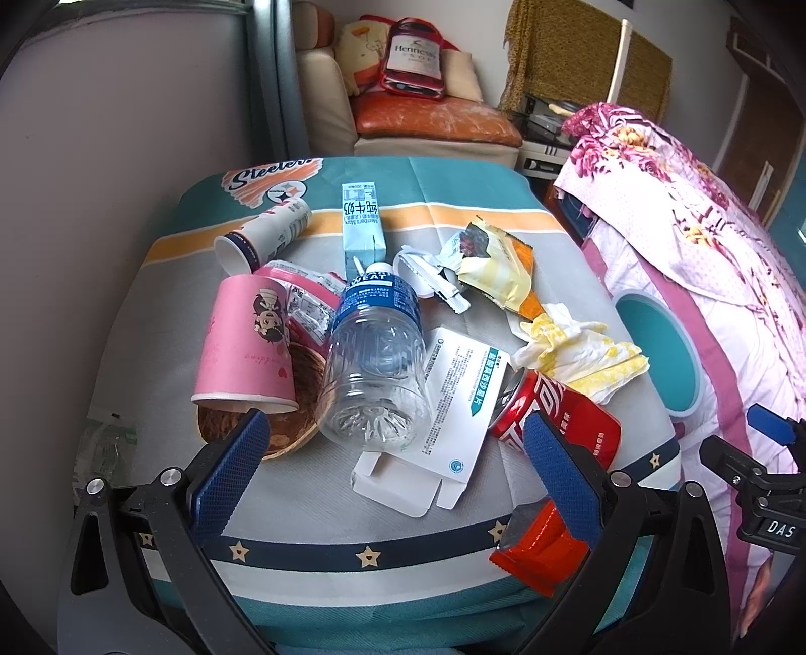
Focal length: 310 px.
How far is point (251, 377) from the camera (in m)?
0.161
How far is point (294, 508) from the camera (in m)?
0.176
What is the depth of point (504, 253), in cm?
25.7
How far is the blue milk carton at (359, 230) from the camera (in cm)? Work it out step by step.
True size ≈ 3.8 cm
Opposite edges: (342, 232), (383, 229)
Size in the image = √((383 - 342)² + (232 - 229)²) = 41 px
Depth = focal length · true size / size in the image = 310 · 3.8 / 41 = 28.7 cm
